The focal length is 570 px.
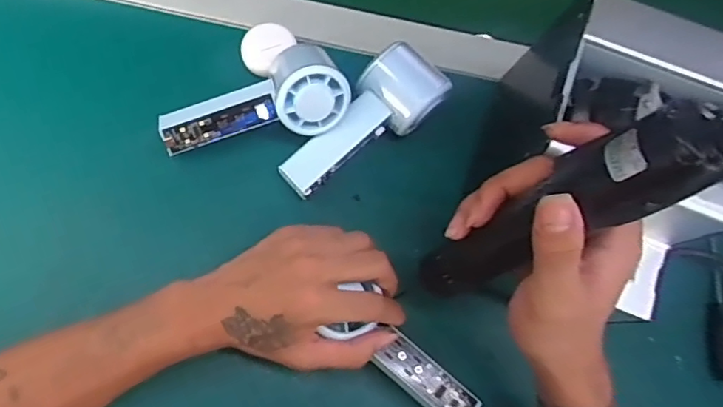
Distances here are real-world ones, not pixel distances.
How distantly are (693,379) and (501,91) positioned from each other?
26.8cm

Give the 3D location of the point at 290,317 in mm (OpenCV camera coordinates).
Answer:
(-47, 73, 367)

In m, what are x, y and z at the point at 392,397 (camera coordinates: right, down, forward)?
(0.021, 0.148, 0.449)

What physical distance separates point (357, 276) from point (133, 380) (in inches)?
6.61

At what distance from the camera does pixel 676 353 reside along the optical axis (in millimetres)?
492

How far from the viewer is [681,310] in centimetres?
49.9

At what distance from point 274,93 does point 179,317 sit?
0.607 ft

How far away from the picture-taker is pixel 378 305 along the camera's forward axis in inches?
15.20

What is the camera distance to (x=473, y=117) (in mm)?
526

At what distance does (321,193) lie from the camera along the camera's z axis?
478 millimetres

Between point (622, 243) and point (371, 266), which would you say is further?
point (371, 266)

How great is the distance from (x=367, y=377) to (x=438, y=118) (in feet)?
0.747

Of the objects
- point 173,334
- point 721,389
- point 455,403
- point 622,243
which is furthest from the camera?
point 721,389

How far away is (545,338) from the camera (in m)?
0.338

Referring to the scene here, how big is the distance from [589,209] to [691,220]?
12.4cm

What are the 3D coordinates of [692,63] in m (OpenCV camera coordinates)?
(0.209, -0.091, 0.414)

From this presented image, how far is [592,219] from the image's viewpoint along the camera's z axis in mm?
308

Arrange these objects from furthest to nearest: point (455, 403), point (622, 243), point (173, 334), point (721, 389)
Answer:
point (721, 389) → point (455, 403) → point (173, 334) → point (622, 243)

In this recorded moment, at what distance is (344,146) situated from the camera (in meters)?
0.465

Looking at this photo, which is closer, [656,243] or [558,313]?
[558,313]

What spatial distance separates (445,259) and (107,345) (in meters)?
0.233

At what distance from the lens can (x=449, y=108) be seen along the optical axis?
523 millimetres

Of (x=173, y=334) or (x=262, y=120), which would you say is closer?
(x=173, y=334)
